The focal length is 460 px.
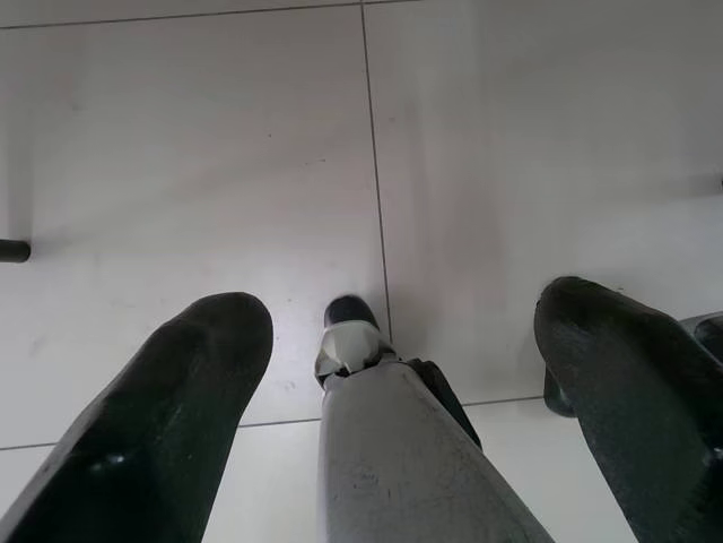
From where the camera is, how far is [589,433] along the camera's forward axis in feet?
0.286

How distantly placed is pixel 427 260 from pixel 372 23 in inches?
12.39

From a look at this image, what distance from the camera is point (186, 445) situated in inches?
2.58

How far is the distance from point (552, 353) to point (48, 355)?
69.6 cm

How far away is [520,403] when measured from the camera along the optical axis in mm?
624

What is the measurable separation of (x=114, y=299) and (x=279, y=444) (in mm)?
292

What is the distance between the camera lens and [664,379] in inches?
2.55

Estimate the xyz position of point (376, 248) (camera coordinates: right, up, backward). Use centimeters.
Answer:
(1.8, 2.8, -60.9)

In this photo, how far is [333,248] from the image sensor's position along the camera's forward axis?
1.992 ft

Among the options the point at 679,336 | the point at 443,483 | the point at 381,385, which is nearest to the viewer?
the point at 679,336

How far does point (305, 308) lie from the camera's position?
0.610 meters

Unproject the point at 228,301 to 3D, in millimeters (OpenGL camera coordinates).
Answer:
(-27, -6, -93)

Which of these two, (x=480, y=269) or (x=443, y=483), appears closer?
(x=443, y=483)

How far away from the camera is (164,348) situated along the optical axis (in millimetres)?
71

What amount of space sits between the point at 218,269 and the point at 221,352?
55.2 centimetres

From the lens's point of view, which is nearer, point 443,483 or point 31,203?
point 443,483

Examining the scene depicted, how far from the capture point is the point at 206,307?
0.089m

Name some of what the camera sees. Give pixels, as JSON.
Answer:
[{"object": "tiled floor", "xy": [226, 147]}]
